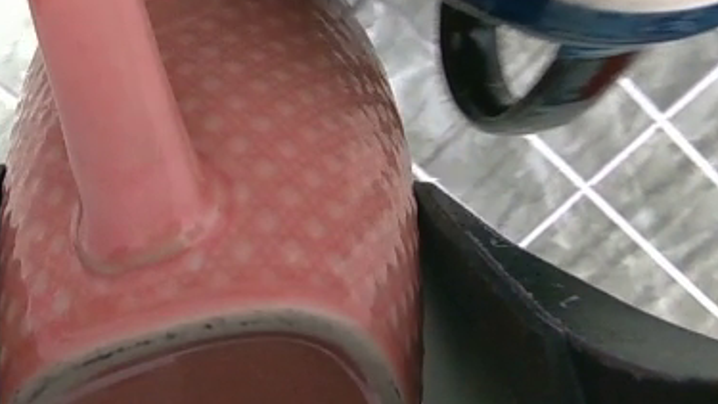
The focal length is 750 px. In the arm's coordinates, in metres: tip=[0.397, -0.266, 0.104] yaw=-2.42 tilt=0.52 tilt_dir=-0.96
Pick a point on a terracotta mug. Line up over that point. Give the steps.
Terracotta mug: at (209, 330)
Going straight down, the gripper lands at: (218, 195)
Gap right in the image ≈ -0.002 m
Gap up in the image ≈ 0.016 m, after correcting for the viewing angle (in raw pixels, the point is below the landing spot)
Image right, in the arm's axes = (cos(yaw), sin(yaw)) = (cos(-2.42), sin(-2.42)) = (-0.751, -0.661)
Image up, in the arm's axes = (-sin(yaw), cos(yaw)) = (0.661, -0.751)
Move = gap right * image right + gap up * image up = -0.002 * (-0.751, -0.661) + 0.016 * (0.661, -0.751) = (0.012, -0.011) m
Goal = tip + move = (0.397, -0.266) + (0.012, -0.011) = (0.409, -0.277) m
Distance to move = sqrt(0.012^2 + (-0.011)^2) = 0.016 m
Lined up to begin with (within 0.02 m)? 0.016 < 0.02, so yes
